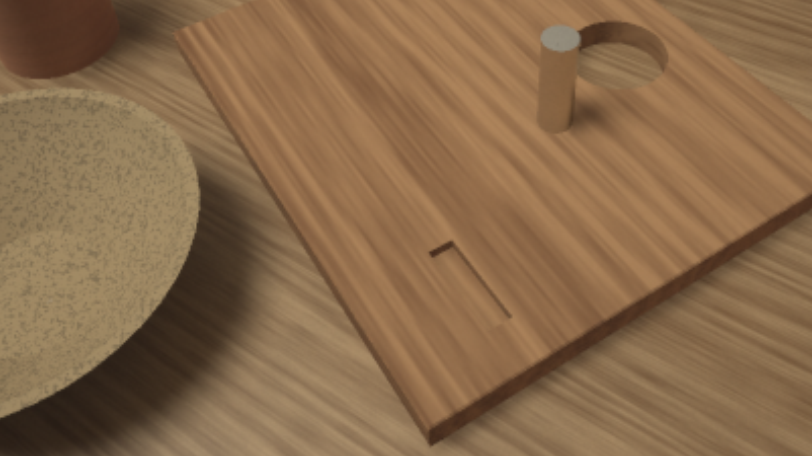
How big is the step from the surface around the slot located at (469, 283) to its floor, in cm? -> 0.3
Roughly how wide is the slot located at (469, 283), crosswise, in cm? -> 0.8
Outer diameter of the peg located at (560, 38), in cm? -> 1.1
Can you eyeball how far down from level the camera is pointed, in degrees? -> 53
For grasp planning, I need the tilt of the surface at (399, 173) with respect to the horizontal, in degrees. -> 0
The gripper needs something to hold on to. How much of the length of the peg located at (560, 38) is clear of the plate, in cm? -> 3.3
